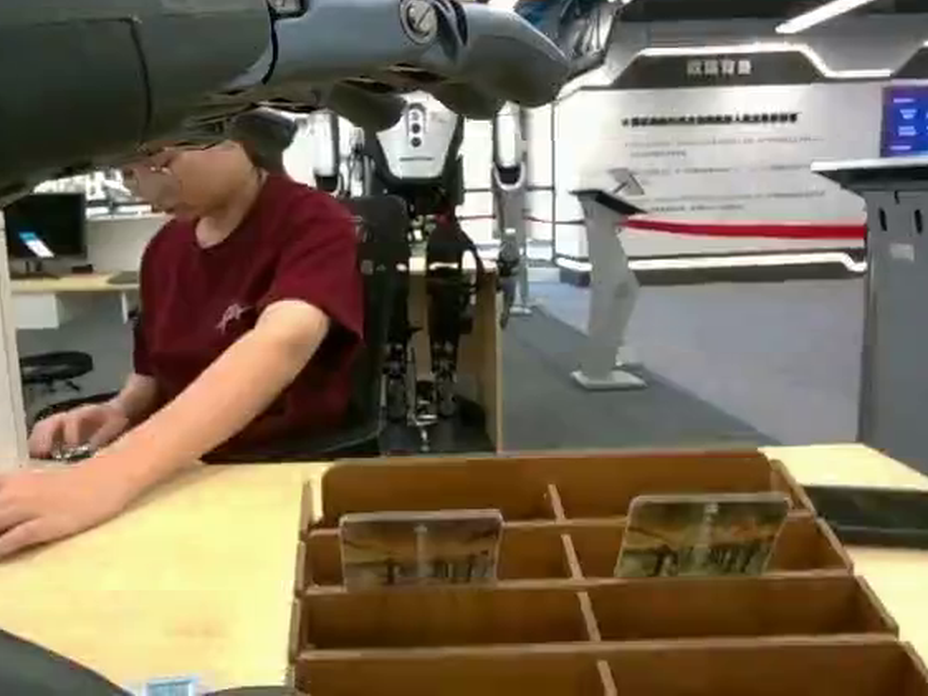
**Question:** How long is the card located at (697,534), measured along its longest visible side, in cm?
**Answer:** The longest side of the card located at (697,534) is approximately 5.1 cm.

